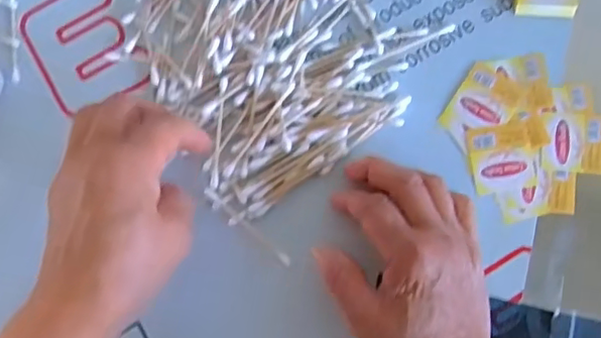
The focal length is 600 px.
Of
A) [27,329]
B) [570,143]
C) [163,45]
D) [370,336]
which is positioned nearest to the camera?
[27,329]

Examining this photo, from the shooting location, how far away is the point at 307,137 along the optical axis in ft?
1.26

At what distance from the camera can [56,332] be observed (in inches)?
11.30

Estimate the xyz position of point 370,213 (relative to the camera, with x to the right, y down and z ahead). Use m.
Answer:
(0.040, 0.025, 0.337)

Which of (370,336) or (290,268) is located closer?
(370,336)

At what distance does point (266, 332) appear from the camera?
1.230 ft

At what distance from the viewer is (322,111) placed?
395 mm

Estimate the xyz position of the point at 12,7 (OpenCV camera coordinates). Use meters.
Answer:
(-0.198, -0.112, 0.440)

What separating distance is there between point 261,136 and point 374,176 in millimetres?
80

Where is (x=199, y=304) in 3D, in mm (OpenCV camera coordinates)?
(-63, 85, 384)

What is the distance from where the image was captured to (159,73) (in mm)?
413

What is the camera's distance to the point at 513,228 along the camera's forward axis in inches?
14.56

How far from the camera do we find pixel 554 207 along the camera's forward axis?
36.8 cm

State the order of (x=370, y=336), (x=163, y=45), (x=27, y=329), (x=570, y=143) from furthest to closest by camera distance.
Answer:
(x=163, y=45), (x=570, y=143), (x=370, y=336), (x=27, y=329)

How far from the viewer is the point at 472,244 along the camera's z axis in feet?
1.14

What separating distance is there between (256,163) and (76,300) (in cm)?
13.9

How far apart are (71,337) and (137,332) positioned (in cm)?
10.1

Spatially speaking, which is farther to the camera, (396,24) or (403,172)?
(396,24)

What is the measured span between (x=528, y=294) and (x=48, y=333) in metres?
0.27

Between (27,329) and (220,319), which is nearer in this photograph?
(27,329)

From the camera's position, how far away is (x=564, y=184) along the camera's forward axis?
0.37 m

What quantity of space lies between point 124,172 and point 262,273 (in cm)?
12.2

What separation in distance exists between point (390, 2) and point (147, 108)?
181 mm
